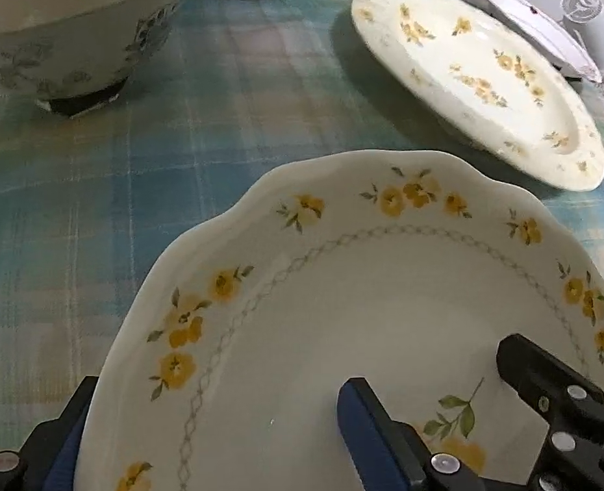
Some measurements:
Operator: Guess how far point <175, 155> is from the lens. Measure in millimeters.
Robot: 194 mm.
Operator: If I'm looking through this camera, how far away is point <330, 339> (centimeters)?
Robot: 13.1 cm.
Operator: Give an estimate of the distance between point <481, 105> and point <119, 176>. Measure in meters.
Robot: 0.245 m.
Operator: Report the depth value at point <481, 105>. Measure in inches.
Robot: 10.1 in.
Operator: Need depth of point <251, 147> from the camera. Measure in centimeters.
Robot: 20.8 cm.
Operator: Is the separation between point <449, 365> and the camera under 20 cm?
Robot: Yes.
